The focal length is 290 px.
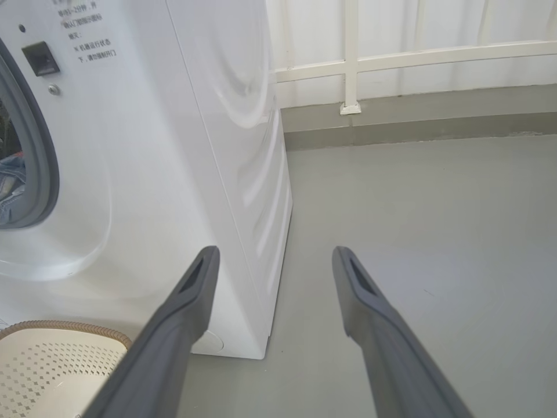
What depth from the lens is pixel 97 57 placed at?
0.167 metres

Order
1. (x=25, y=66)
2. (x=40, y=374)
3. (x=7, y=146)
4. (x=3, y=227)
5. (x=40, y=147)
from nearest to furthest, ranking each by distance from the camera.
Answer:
(x=25, y=66), (x=40, y=147), (x=3, y=227), (x=40, y=374), (x=7, y=146)

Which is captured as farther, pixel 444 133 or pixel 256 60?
pixel 444 133

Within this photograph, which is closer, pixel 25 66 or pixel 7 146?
pixel 25 66

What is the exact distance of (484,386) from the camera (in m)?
0.371

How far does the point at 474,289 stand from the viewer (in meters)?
0.476

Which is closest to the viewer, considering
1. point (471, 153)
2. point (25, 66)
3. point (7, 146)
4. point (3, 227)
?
point (25, 66)

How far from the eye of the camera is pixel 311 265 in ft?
1.852

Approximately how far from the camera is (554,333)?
40.4 centimetres

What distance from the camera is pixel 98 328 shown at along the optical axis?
1.214 feet

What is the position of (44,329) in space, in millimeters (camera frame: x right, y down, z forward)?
(-344, 178, 392)

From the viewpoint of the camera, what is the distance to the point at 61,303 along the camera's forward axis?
38.6 centimetres

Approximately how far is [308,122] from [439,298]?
629 mm

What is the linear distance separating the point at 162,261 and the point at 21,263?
0.787 ft

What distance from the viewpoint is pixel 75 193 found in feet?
0.878

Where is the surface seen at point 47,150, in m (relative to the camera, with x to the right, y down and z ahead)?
(-0.206, -0.052, 0.240)

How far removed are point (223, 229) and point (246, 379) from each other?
277 millimetres

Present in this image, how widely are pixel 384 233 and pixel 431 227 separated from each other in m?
0.094

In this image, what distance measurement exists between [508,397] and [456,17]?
0.882m

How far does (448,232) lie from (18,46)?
672 mm

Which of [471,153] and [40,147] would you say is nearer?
[40,147]

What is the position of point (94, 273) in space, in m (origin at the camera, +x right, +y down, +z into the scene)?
(-0.216, 0.077, 0.322)

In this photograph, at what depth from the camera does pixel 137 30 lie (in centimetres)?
16.0
